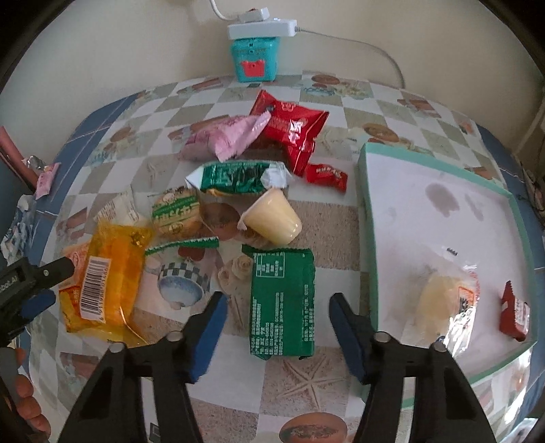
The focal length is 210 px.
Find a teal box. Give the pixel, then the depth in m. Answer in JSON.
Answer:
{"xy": [253, 60], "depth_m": 0.258}

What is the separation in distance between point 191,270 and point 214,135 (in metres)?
0.116

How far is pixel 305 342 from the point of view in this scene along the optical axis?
0.121m

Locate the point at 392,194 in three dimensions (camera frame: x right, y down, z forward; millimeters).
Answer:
(120, -47, 188)

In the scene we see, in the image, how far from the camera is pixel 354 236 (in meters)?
0.175

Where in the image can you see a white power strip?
[262, 27]

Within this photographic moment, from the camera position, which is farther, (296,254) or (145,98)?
(145,98)

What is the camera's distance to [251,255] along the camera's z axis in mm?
149

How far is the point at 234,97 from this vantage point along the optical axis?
0.279m

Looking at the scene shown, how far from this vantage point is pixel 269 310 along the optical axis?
12.8cm

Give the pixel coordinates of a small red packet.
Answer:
(514, 315)

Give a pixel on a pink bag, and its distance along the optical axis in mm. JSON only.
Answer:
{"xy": [228, 138], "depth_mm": 154}

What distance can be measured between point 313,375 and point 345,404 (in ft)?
0.128

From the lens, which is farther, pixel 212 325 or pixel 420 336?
pixel 420 336

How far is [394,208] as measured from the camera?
7.16 inches

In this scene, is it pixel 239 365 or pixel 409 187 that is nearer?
pixel 239 365

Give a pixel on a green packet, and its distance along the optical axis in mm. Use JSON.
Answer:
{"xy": [282, 300], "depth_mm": 131}

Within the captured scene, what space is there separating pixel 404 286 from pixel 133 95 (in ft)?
2.171

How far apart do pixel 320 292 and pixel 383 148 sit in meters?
0.158

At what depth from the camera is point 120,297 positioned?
4.76 inches

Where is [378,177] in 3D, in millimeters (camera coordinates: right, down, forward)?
(109, -67, 196)

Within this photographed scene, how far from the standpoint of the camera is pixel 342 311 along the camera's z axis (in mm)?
93

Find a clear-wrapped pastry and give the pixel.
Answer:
(446, 296)
